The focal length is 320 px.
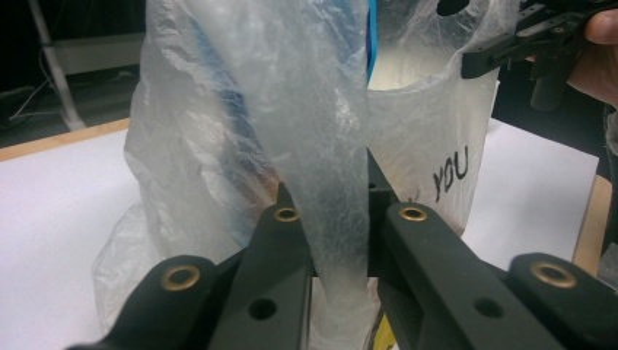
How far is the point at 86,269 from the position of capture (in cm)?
25.9

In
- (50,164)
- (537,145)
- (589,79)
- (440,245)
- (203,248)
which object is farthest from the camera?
(537,145)

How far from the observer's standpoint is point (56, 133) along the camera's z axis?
1.425m

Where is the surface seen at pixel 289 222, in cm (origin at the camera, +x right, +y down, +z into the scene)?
(-0.5, 1.1, 7.7)

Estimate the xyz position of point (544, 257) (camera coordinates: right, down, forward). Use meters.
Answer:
(0.047, 0.016, 0.062)

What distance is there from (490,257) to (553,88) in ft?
0.588

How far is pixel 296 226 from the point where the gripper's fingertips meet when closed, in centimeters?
4.0

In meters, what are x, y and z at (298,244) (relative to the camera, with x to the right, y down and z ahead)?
(-0.002, 0.015, 0.069)

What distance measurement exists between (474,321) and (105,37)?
184.3 cm

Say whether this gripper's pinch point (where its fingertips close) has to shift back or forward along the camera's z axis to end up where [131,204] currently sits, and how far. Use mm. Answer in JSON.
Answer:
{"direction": "forward", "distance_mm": 209}

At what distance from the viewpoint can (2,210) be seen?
0.291 metres

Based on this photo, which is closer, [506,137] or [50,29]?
[506,137]

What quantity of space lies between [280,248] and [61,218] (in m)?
0.323

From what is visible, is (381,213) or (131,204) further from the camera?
(131,204)

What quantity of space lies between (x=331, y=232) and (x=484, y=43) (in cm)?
23.7

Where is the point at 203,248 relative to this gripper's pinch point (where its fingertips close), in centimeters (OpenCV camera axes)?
(-6.1, 3.4, 4.2)

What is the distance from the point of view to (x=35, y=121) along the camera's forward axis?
146.4cm

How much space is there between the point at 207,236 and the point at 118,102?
1.879 meters

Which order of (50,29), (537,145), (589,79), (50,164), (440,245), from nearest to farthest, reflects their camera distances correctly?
(440,245) < (589,79) < (50,164) < (537,145) < (50,29)

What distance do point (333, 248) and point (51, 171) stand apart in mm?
385

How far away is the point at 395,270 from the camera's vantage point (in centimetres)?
7.6

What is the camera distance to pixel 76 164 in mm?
355

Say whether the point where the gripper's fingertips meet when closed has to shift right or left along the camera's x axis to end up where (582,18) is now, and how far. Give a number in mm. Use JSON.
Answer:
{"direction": "right", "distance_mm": 203}

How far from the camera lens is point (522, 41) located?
0.801ft

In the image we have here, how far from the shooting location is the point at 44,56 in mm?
1322

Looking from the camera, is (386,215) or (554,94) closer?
(386,215)

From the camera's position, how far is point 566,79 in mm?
293
